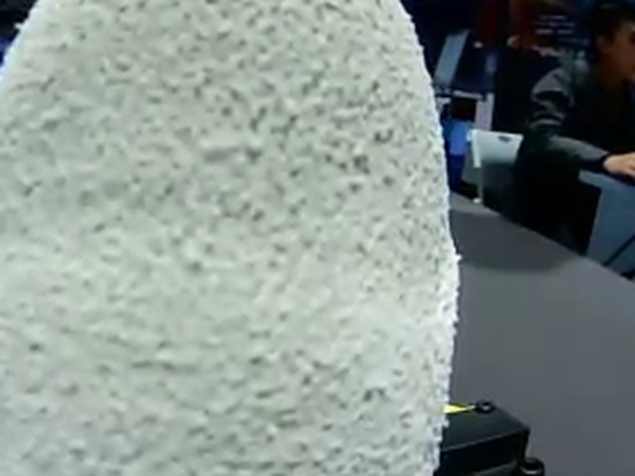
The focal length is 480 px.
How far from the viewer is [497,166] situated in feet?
5.719

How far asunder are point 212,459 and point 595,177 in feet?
4.079

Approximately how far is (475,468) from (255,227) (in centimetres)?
6.2

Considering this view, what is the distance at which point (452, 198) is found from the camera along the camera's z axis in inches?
20.12

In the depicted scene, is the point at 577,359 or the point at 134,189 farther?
the point at 577,359

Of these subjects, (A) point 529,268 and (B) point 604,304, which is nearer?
(B) point 604,304

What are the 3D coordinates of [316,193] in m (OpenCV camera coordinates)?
(0.000, -0.005, 0.051)

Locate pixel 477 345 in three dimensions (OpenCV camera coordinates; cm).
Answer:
(7.9, 5.2, 22.1)

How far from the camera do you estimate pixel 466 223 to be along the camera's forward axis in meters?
0.422

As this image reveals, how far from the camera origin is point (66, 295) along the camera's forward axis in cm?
4.3

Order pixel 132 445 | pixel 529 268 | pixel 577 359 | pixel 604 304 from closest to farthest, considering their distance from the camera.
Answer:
pixel 132 445
pixel 577 359
pixel 604 304
pixel 529 268

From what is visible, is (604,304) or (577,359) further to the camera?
(604,304)

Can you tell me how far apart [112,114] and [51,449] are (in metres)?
0.036

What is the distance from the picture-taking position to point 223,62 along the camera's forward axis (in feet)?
0.156

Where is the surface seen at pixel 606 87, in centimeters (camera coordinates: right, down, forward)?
(94.4, -43.9, 126.6)

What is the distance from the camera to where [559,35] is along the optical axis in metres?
3.935

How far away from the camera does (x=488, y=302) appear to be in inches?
10.60

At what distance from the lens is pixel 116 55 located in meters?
0.045

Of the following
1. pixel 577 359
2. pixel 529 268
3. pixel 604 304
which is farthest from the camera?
pixel 529 268

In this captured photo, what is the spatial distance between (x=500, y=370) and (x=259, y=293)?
0.186 metres

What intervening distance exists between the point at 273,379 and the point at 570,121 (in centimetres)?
150.6

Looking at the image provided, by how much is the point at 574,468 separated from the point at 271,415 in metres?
0.153

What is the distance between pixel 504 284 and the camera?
298mm
